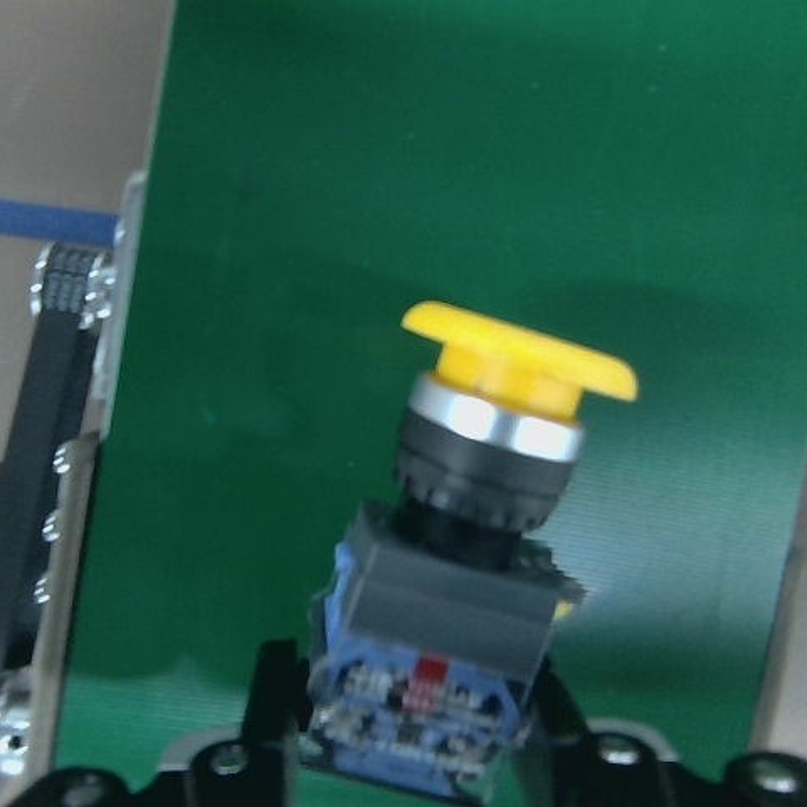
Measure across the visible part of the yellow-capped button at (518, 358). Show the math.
Real size ≈ 1.2 cm
Edges: (504, 405), (528, 329)
Apparent size = √((528 - 504)² + (405 - 329)²) = 80 px
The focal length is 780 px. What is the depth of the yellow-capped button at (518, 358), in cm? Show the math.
Depth = focal length × real size / apparent size = 780 × 1.2 / 80 = 11.7 cm
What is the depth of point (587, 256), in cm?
16.6
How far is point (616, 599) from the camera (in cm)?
17.0
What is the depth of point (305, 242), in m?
0.163
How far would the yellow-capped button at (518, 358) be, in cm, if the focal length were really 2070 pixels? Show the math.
Depth = focal length × real size / apparent size = 2070 × 1.2 / 80 = 31.1 cm
